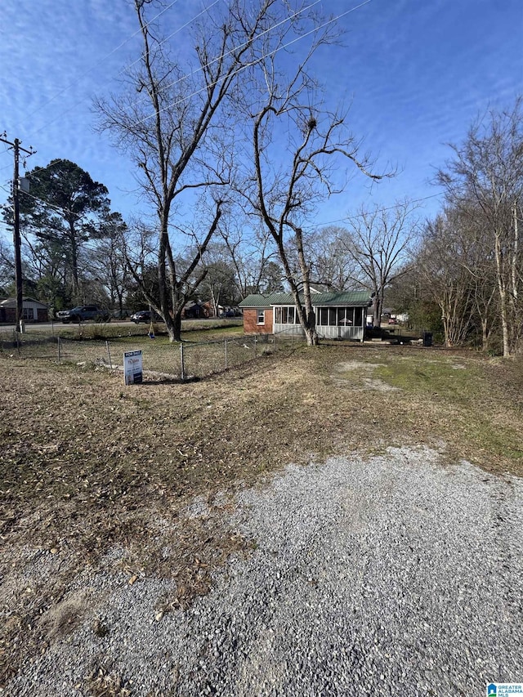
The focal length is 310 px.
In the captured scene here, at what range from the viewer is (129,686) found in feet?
5.40

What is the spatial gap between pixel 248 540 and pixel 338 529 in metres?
0.85

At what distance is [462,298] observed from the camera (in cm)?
1823

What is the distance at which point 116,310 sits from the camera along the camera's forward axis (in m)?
41.1

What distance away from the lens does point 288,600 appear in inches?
85.7

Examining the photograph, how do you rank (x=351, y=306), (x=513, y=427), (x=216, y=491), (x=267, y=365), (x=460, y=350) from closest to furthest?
1. (x=216, y=491)
2. (x=513, y=427)
3. (x=267, y=365)
4. (x=460, y=350)
5. (x=351, y=306)

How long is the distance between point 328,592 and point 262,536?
2.47 feet

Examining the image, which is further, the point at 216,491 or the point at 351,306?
the point at 351,306

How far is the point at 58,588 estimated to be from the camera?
7.45 feet

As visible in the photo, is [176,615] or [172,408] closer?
[176,615]

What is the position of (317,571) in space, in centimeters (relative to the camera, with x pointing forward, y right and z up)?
(242, 43, -173)

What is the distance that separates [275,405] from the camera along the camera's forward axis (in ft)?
22.3

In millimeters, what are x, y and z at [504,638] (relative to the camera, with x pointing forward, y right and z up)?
(1913, 1485, -1772)

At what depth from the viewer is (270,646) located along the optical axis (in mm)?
1867

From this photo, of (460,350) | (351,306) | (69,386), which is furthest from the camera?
(351,306)

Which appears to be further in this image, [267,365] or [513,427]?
[267,365]

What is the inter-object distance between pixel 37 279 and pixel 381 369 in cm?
4946

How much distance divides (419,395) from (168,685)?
7.39m

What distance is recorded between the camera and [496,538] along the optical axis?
282cm

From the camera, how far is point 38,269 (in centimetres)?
4416

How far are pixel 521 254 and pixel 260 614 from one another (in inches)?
593

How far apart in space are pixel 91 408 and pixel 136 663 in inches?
213

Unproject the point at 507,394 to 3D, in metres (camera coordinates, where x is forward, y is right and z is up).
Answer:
(7.71, 6.07, -1.13)
